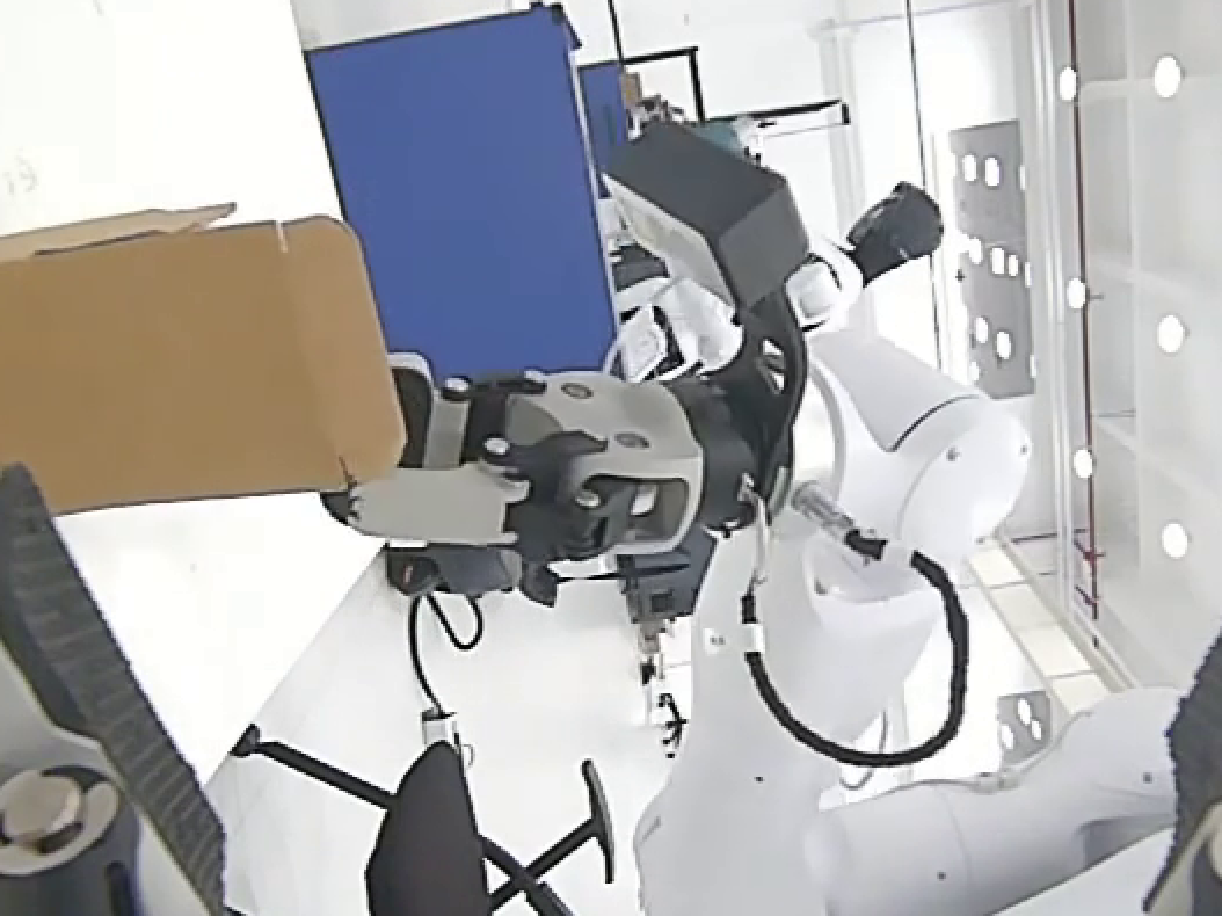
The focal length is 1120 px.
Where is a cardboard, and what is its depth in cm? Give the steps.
Pixel: (147, 355)
Edges: (84, 223), (107, 503)
Size in the image = √((107 − 84)² + (503 − 223)²) = 281 px
True size ≈ 8.5 cm
Depth = focal length × true size ÷ size in the image = 1120 × 8.5 ÷ 281 = 33.9 cm
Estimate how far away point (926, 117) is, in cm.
684.3
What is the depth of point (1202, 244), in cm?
669.4
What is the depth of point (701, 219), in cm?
32.2
